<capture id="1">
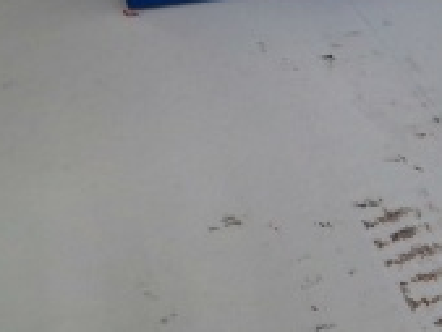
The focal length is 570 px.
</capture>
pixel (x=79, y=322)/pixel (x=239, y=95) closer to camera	Pixel (x=79, y=322).
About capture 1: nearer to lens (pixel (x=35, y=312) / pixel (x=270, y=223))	Pixel (x=35, y=312).
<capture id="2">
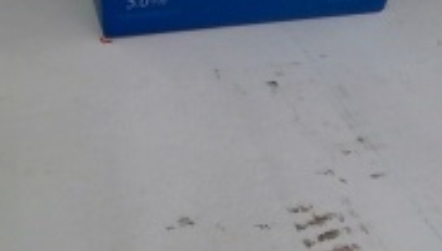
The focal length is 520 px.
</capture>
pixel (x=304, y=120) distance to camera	37 centimeters.
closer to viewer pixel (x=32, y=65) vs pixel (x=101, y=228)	Pixel (x=101, y=228).
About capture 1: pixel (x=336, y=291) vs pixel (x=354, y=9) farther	Pixel (x=354, y=9).
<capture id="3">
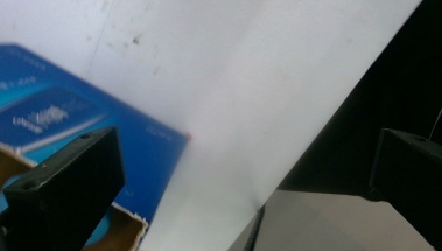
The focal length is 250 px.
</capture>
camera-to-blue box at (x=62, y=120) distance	24 centimeters.
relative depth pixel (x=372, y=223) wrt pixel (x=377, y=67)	69 centimeters.
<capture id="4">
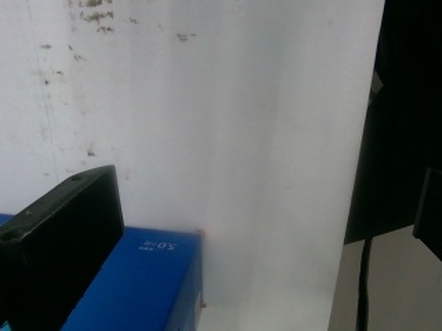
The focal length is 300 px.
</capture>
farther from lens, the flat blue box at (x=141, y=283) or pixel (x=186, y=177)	Pixel (x=186, y=177).
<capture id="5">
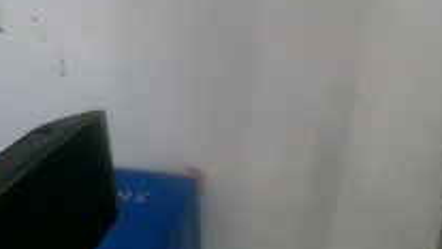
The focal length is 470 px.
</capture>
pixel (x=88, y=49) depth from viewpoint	26 centimeters.
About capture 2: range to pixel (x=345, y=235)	30 centimeters.
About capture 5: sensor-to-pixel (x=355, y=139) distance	25 centimeters.
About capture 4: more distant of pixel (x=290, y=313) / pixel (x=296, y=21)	Pixel (x=290, y=313).
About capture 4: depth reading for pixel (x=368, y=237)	47 centimeters.
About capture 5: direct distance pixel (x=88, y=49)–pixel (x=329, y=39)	13 centimeters.
